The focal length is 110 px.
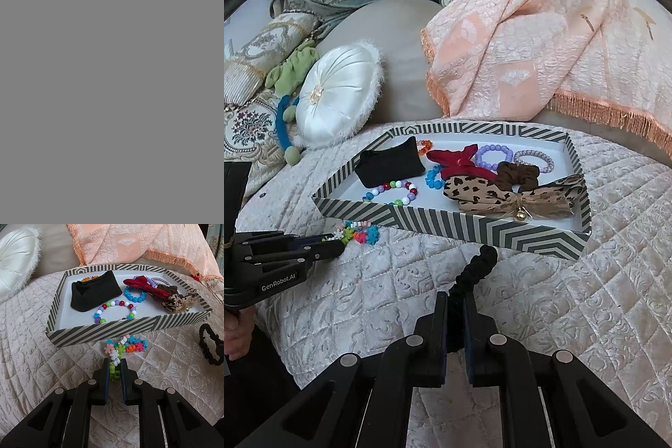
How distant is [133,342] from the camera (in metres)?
0.142

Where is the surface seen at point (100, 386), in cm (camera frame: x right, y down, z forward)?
(-0.9, 4.0, 7.7)

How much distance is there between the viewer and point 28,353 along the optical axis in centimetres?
13.3

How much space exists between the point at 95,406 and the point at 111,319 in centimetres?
12.9

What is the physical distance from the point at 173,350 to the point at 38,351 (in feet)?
0.682

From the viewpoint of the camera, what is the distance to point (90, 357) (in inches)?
5.25

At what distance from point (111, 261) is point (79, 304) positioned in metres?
0.327

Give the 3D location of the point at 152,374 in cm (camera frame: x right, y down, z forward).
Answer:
(4.9, 4.8, 12.0)

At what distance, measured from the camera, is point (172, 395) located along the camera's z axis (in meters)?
0.057

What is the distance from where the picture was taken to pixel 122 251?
13.06 inches

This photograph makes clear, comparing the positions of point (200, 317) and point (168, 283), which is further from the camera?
point (168, 283)

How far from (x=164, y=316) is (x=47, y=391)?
0.601 feet

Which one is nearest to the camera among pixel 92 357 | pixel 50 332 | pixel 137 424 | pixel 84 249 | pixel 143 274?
pixel 137 424

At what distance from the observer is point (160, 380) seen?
11.4 cm

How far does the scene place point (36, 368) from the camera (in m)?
0.118

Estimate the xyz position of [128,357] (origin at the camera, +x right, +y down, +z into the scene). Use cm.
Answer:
(2.1, 2.8, 13.4)

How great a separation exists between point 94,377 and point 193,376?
137mm

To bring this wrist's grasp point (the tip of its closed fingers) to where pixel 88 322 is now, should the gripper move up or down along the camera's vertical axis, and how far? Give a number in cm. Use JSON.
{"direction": "up", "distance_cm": 5.8}

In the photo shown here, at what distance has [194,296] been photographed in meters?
0.192

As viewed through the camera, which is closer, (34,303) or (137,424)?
(137,424)

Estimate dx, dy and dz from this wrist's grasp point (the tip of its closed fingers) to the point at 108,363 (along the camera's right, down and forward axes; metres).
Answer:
(-0.006, -0.008, -0.023)

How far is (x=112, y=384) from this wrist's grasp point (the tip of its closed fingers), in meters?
0.025

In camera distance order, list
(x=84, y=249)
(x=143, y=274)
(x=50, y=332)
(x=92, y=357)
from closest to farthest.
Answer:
(x=50, y=332) < (x=92, y=357) < (x=143, y=274) < (x=84, y=249)

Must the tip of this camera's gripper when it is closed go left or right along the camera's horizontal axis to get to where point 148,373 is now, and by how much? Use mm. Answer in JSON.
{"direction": "right", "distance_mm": 43}

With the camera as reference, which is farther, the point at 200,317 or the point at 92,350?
the point at 200,317

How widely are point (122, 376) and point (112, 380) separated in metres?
0.029

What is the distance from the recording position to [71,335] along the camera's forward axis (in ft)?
0.415
